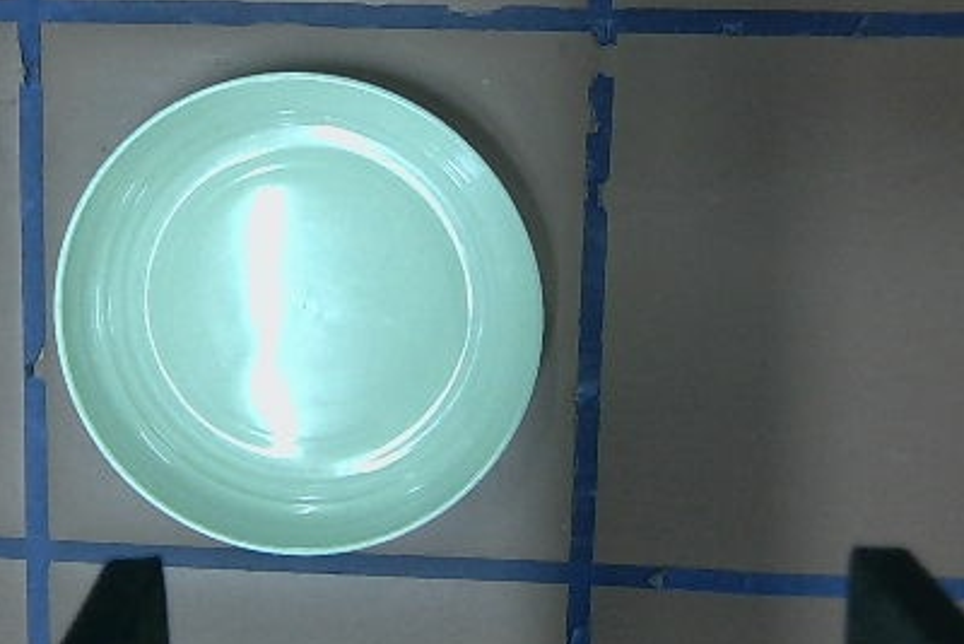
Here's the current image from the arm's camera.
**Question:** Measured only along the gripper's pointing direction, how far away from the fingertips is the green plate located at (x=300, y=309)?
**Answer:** 12.6 in in the pointing direction.

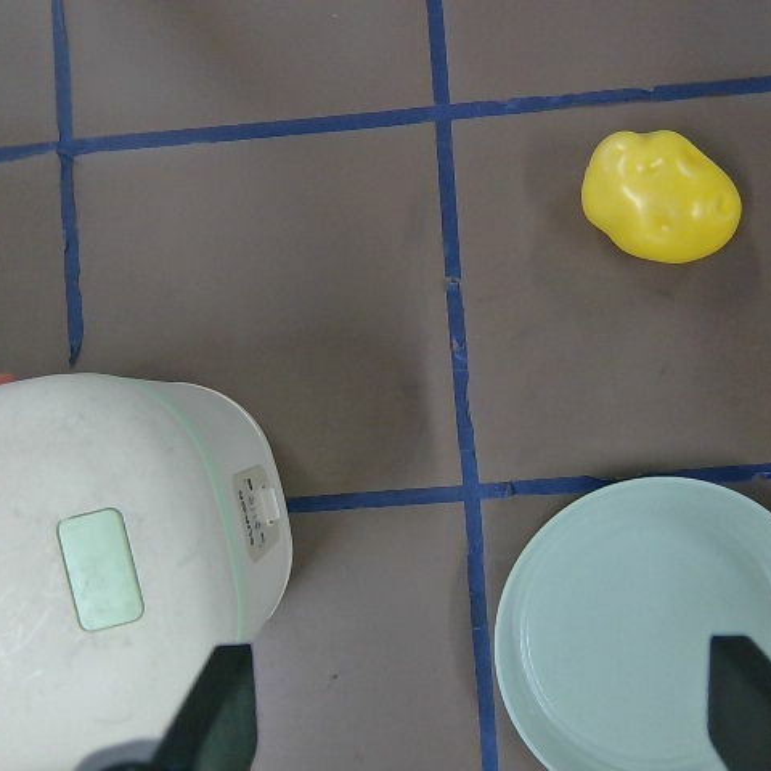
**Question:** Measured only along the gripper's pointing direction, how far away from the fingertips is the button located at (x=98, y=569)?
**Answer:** 5.0 in in the pointing direction.

